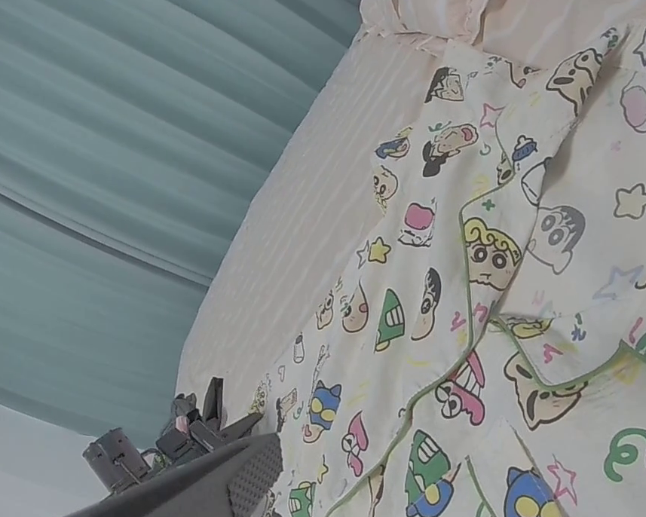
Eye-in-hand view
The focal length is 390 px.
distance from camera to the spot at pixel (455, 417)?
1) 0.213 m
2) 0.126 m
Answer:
1
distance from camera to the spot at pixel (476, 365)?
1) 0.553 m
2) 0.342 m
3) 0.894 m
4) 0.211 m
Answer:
4
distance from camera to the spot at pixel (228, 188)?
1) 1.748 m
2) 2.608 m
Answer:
1
